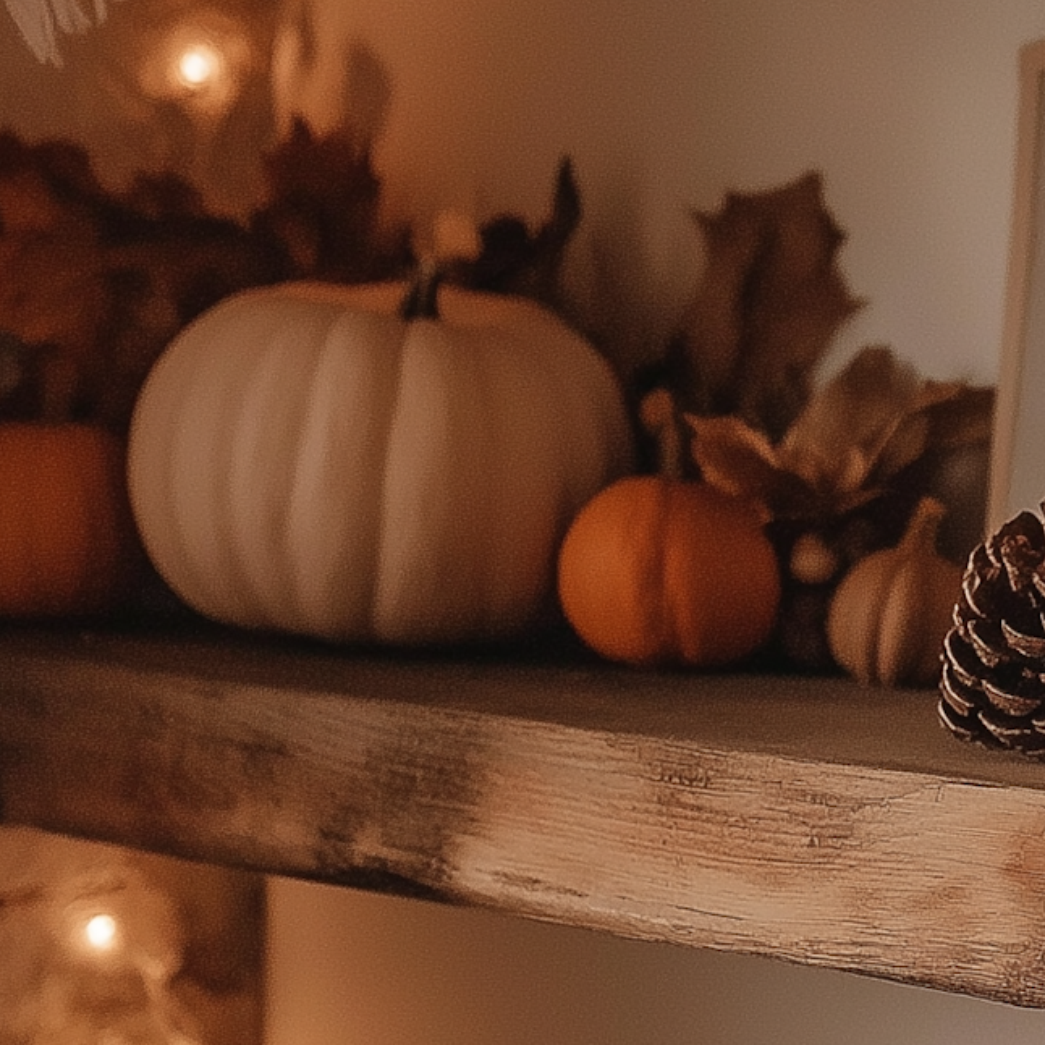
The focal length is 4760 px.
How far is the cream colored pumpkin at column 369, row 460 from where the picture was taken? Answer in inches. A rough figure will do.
The z-distance from the camera to the cream colored pumpkin at column 369, row 460 is 48 in.
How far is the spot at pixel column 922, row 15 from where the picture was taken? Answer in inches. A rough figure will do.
The z-distance from the camera to the spot at pixel column 922, row 15 is 49 in.
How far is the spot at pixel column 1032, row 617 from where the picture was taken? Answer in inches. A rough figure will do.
The z-distance from the camera to the spot at pixel column 1032, row 617 is 40 in.
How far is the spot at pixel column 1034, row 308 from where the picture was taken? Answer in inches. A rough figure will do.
The z-distance from the camera to the spot at pixel column 1034, row 308 is 47 in.
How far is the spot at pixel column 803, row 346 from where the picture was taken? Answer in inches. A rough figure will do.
The z-distance from the camera to the spot at pixel column 803, row 346 is 49 in.
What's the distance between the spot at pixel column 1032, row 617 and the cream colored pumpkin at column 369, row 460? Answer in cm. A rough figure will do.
distance from the spot at pixel column 1032, row 617 to the cream colored pumpkin at column 369, row 460 is roughly 25 cm
